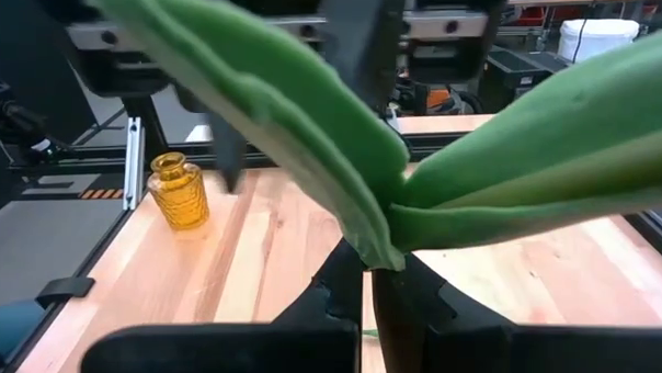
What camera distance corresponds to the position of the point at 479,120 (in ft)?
2.423

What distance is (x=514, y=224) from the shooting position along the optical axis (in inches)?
2.76

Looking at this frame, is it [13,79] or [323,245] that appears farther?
[13,79]

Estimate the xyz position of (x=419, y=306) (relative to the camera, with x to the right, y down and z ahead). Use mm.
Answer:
(16, 22, 64)

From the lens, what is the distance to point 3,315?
59.4 centimetres

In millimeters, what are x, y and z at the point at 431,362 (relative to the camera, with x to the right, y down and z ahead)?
(16, 29, 57)

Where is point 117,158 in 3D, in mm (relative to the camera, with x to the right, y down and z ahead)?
(-397, -52, 662)

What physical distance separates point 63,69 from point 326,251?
2.995 metres

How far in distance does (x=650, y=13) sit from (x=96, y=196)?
467.1 cm

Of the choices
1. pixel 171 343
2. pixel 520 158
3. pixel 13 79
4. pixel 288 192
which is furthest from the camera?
pixel 13 79

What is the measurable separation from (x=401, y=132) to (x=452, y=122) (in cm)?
12.0

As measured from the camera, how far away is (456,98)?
186.9 centimetres

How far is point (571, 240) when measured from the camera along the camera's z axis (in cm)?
45.5

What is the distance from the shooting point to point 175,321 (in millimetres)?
391

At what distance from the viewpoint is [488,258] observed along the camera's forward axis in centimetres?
44.0

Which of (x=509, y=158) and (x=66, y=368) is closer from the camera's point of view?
(x=509, y=158)

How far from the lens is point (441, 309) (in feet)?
0.205

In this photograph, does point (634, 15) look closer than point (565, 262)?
No

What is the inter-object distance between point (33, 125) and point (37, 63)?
2.332m

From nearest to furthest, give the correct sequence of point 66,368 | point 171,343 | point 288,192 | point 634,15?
point 171,343
point 66,368
point 288,192
point 634,15

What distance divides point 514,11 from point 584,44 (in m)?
1.219

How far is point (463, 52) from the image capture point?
16.7 centimetres

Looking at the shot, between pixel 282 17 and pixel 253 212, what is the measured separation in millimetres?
420
